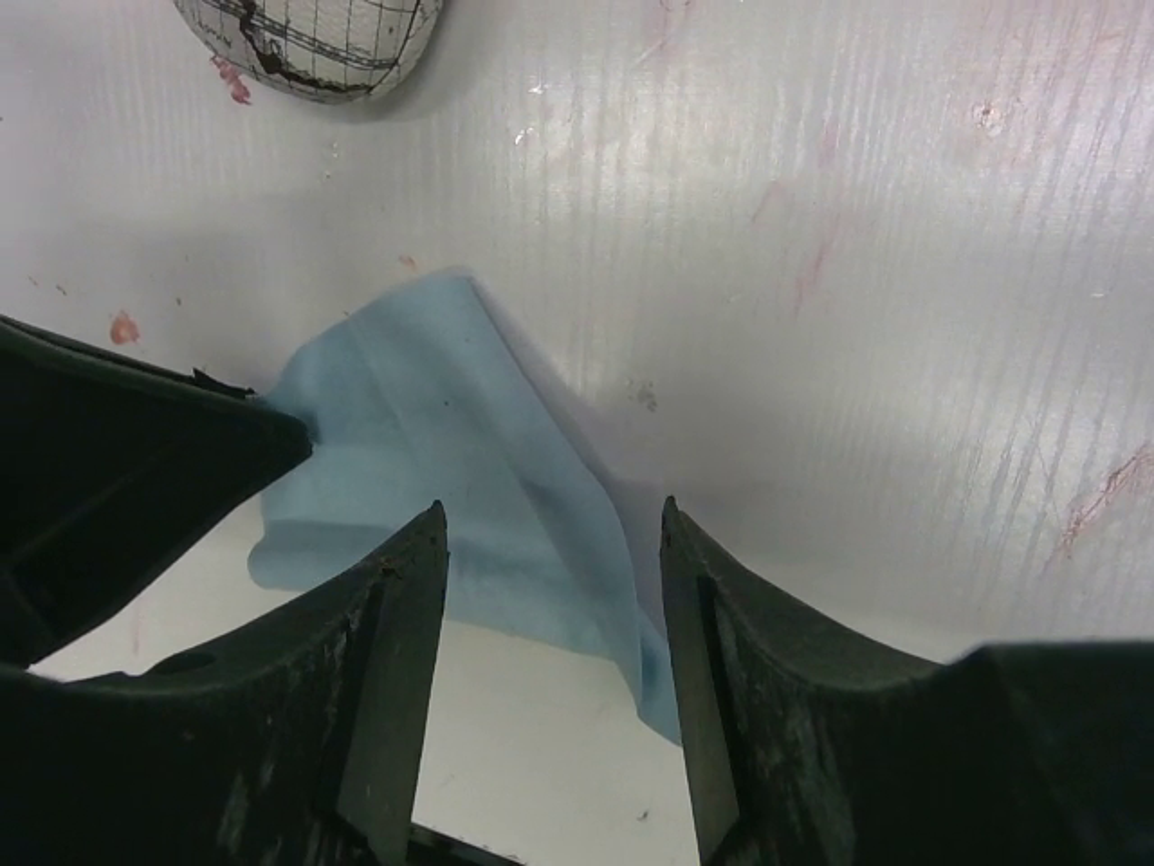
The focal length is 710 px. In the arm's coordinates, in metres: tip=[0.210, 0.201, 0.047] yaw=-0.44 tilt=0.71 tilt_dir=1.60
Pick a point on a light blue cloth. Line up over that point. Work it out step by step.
Light blue cloth: at (419, 406)
Where the gripper would land: (605, 484)
Offset right in the picture: about -0.053 m
Offset up in the picture: about 0.017 m
Picture right, in the arm's axes = (cos(yaw), sin(yaw)) = (cos(-0.44), sin(-0.44)) = (0.905, -0.426)
Picture up, in the arm's axes = (-sin(yaw), cos(yaw)) = (0.426, 0.905)
Move = offset right * picture right + offset up * picture up = -0.053 * (0.905, -0.426) + 0.017 * (0.426, 0.905) = (-0.041, 0.038) m
Goal = tip + move = (0.210, 0.201) + (-0.041, 0.038) = (0.169, 0.239) m
Length of the move = sqrt((-0.041)^2 + 0.038^2) = 0.056 m
Lined up to begin with (within 0.02 m)? 0.056 >= 0.02, so no
